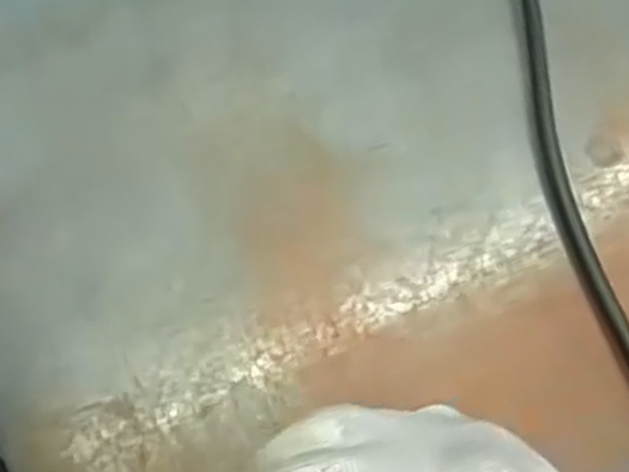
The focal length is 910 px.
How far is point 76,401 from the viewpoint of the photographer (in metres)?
0.259

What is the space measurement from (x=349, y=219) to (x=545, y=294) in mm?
63

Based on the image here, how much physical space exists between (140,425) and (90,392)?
17 mm

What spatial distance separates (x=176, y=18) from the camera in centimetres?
31.8

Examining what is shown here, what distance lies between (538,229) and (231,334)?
0.101m

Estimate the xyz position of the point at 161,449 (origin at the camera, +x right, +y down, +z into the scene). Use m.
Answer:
(-0.044, 0.060, 0.260)

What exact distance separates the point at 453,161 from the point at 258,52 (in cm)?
7.5

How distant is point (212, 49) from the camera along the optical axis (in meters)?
0.312

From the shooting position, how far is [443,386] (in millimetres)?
268

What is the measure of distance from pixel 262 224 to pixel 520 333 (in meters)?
0.084

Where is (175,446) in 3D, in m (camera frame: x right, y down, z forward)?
(-0.040, 0.060, 0.261)

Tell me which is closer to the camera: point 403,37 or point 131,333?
point 131,333

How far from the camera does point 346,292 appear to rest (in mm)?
281

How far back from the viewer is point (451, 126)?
30.4 centimetres

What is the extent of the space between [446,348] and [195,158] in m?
0.099

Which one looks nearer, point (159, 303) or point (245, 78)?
point (159, 303)

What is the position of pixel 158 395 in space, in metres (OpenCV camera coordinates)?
(-0.045, 0.046, 0.265)

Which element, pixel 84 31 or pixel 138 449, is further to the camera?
pixel 84 31

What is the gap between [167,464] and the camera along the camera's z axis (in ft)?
0.848

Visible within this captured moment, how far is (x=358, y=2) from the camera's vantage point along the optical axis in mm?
320

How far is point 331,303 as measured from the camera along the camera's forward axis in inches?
11.00
